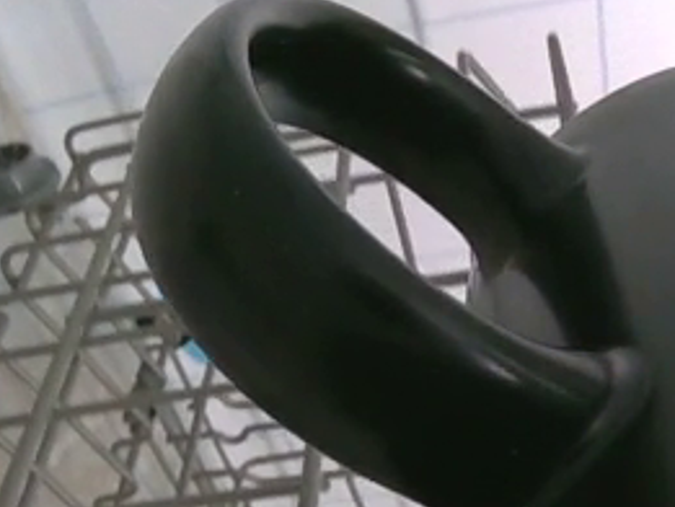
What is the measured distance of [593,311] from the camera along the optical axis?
92 mm

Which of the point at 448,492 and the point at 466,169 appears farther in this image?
the point at 466,169

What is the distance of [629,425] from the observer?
0.076 metres

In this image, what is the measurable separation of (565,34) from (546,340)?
0.433 meters

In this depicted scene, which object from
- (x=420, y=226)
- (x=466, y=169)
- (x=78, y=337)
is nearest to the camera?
(x=466, y=169)

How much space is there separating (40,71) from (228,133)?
1.567 feet

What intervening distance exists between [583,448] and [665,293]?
1.9cm

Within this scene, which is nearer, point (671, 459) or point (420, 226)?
point (671, 459)

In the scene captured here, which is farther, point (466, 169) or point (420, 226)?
point (420, 226)

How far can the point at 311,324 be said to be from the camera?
0.071 metres

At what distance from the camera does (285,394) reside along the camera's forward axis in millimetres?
73

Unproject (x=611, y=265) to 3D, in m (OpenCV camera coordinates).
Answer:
(0.026, 0.001, 0.095)

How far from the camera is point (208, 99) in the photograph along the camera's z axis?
0.080m

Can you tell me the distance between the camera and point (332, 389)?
0.072m

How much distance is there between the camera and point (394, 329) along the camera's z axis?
2.78 inches

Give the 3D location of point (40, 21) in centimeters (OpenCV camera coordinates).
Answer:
(-14.1, -11.0, 51.2)

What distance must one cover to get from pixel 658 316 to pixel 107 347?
41.8cm

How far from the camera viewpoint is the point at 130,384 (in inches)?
19.37

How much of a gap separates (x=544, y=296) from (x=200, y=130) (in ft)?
0.136

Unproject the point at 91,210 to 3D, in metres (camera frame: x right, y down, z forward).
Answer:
(-0.110, -0.019, 0.477)

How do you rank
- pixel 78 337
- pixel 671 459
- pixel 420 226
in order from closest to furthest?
1. pixel 671 459
2. pixel 78 337
3. pixel 420 226

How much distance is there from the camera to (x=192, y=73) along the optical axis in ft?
0.276
